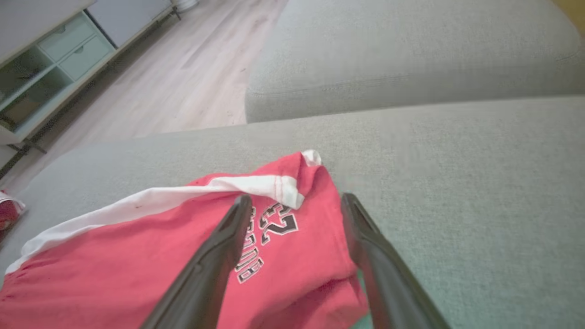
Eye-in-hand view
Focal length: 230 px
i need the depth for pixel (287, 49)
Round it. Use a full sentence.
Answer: Measured from the camera, pixel (287, 49) is 43 centimetres away.
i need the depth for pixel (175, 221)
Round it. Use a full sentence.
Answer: Measured from the camera, pixel (175, 221) is 21 centimetres away.
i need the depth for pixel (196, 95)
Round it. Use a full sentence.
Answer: Measured from the camera, pixel (196, 95) is 123 centimetres away.
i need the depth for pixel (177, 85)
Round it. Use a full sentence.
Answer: Measured from the camera, pixel (177, 85) is 139 centimetres away.
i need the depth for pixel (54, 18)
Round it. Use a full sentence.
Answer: Measured from the camera, pixel (54, 18) is 163 centimetres away.
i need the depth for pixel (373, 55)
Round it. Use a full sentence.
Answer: Measured from the camera, pixel (373, 55) is 35 centimetres away.
